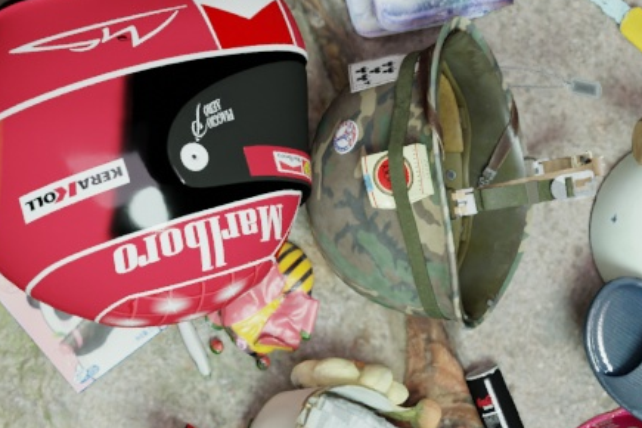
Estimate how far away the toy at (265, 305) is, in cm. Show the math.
Edges: (226, 337), (307, 256)
Real size ≈ 9.0 cm
Size in pixels = √((307 − 226)² + (337 − 256)²) = 115 px
Focal length ≈ 1350 px
Distance from the camera = focal length × real size / size in pixels = 1350 × 9.0 / 115 = 105.7 cm
